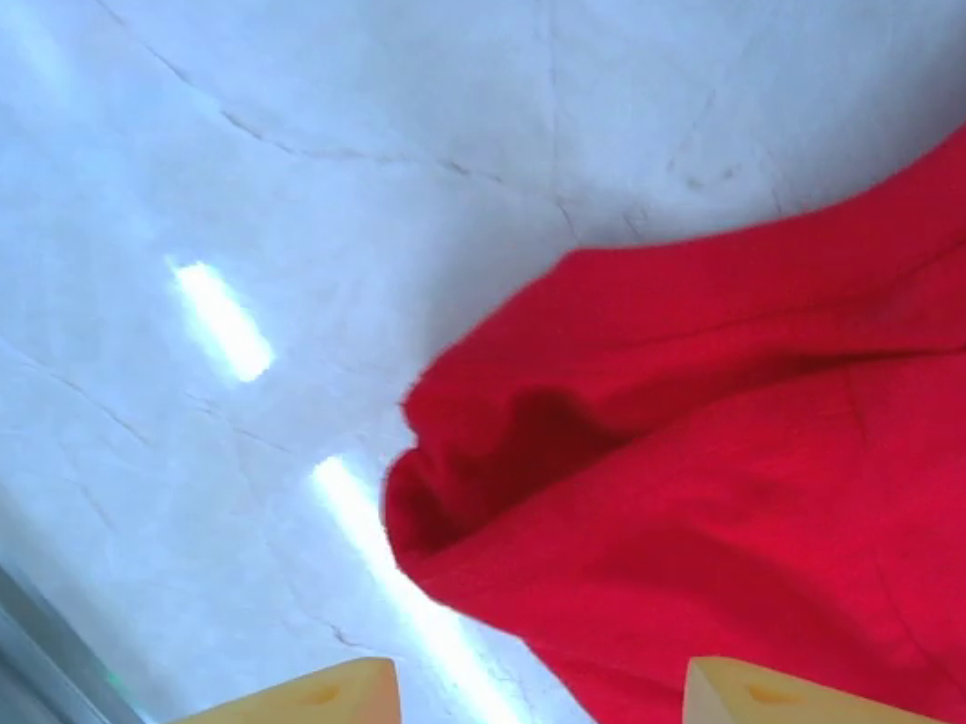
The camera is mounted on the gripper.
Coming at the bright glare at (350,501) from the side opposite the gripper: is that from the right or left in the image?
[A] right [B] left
B
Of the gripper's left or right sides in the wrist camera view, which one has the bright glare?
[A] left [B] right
A
